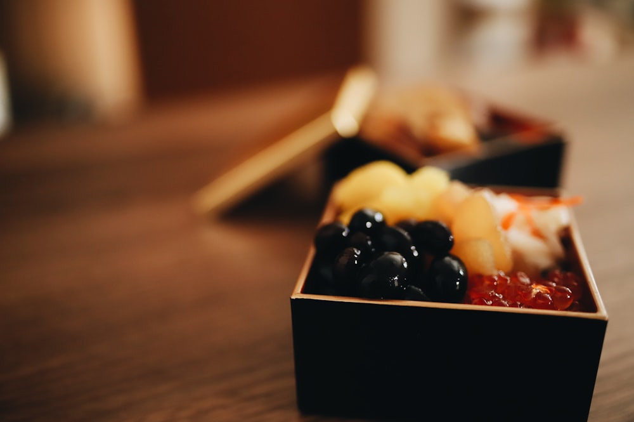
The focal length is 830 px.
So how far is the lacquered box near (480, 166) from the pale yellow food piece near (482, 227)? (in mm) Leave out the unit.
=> 82
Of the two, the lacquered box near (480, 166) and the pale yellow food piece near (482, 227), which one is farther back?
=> lacquered box
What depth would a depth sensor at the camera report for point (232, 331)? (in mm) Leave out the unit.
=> 267
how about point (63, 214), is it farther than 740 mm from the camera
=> Nope.
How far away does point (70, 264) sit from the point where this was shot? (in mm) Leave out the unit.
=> 311
